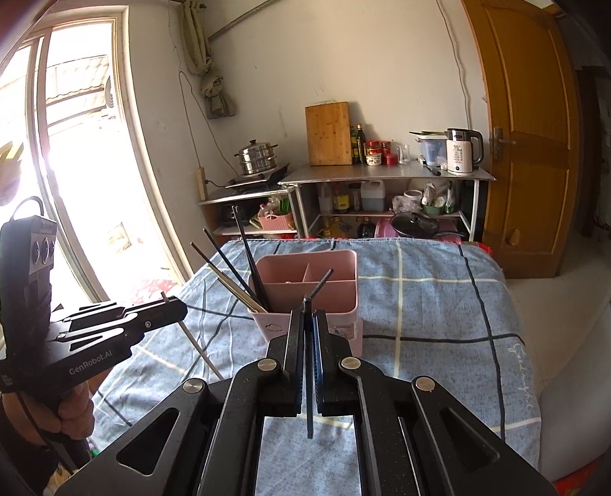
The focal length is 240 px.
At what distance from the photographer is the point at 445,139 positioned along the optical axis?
41.52 inches

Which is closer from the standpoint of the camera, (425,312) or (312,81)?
(425,312)

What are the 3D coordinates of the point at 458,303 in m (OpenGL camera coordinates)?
(0.281, -0.098, -0.362)

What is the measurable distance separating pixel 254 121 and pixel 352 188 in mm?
915

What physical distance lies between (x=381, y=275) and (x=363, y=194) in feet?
3.770

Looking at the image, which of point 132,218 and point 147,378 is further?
point 132,218

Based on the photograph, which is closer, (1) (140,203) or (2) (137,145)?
(2) (137,145)

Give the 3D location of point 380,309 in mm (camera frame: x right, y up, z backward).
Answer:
(134, -109, -400)

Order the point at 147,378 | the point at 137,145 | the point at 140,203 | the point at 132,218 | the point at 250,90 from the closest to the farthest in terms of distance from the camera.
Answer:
1. the point at 147,378
2. the point at 137,145
3. the point at 140,203
4. the point at 250,90
5. the point at 132,218

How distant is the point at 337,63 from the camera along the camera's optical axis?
1236mm

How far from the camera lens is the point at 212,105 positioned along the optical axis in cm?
152.0

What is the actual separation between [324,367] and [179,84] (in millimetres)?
1873

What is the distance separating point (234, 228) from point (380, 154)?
3.691ft

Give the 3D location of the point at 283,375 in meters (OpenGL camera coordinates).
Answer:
(-0.008, -0.045, -0.075)

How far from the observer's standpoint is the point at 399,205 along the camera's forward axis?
1.462m

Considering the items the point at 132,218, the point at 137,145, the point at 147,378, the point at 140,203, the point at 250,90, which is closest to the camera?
the point at 147,378

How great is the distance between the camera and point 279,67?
53.28 inches

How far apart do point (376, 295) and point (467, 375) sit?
233 millimetres

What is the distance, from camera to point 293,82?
1.397 meters

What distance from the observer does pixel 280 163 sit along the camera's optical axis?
168.0 cm

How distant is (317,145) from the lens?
1541mm

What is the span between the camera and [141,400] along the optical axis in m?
0.281

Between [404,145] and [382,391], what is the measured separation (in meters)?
1.545
